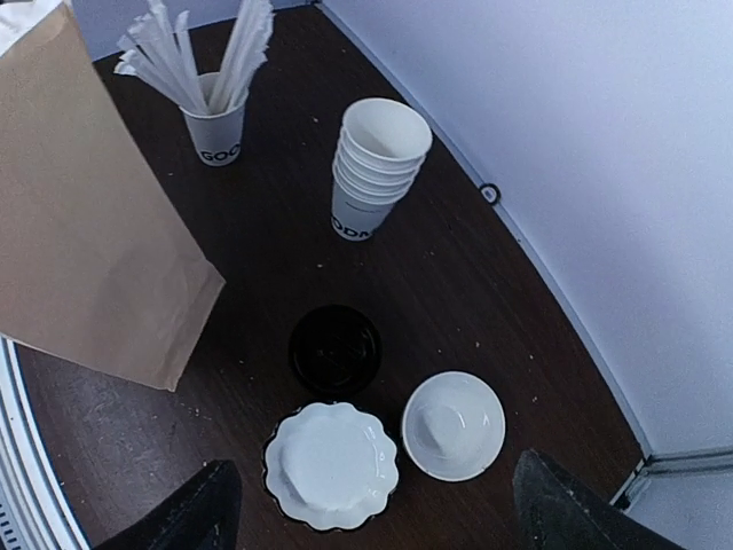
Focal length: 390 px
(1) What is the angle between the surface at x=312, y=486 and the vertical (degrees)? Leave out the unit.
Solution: 89
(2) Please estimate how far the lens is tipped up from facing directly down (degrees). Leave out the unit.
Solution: 27
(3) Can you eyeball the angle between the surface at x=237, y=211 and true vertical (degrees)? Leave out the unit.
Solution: 90
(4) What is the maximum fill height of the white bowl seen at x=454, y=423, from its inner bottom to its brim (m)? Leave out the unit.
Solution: 0.049
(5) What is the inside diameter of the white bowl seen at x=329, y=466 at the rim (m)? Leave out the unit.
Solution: 0.125
